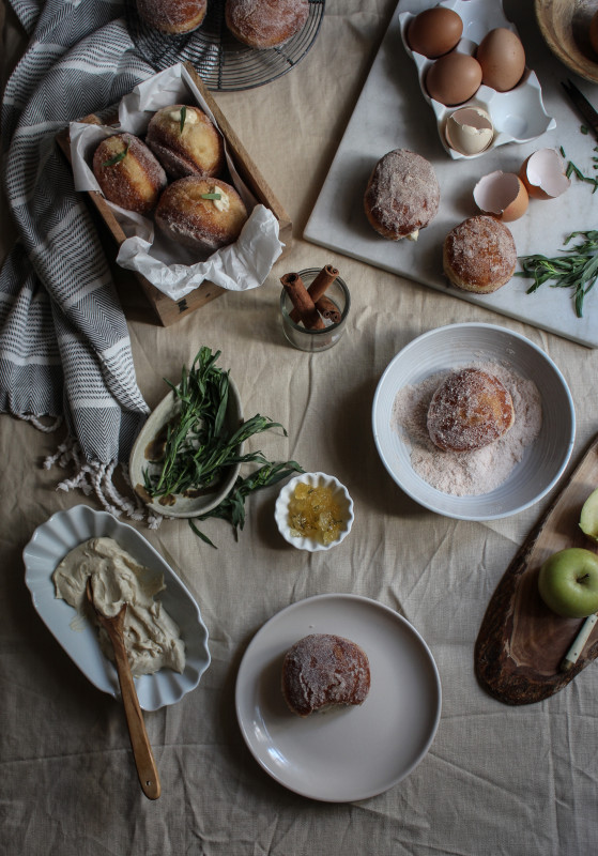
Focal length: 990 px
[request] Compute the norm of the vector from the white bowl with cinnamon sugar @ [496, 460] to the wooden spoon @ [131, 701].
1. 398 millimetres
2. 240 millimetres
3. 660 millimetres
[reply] 1. 398 millimetres
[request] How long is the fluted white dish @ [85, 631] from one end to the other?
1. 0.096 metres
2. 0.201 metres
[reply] 2. 0.201 metres
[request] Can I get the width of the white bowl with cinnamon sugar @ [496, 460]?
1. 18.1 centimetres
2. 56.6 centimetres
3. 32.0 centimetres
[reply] 1. 18.1 centimetres
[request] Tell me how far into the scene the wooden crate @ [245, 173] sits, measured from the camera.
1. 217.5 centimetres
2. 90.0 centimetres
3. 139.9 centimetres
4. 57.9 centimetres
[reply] 2. 90.0 centimetres
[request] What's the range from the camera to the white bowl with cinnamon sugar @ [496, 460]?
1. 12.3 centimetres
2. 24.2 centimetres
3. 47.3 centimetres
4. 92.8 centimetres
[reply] 4. 92.8 centimetres
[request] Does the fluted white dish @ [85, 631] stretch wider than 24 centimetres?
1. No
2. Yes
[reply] 1. No
